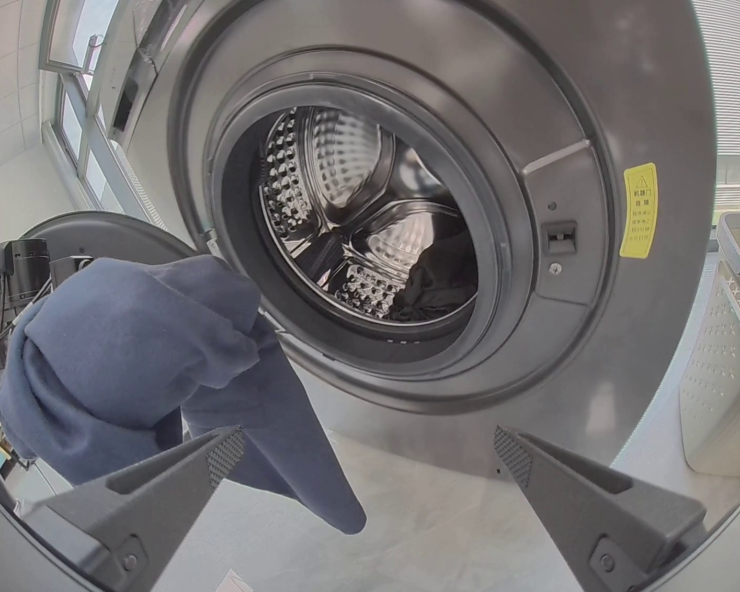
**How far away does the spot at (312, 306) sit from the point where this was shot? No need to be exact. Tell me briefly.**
The camera is 0.40 meters from the spot at (312, 306).

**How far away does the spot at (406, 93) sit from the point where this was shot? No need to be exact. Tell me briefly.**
The camera is 0.13 meters from the spot at (406, 93).

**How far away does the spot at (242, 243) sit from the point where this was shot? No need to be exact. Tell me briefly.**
The camera is 0.32 meters from the spot at (242, 243).

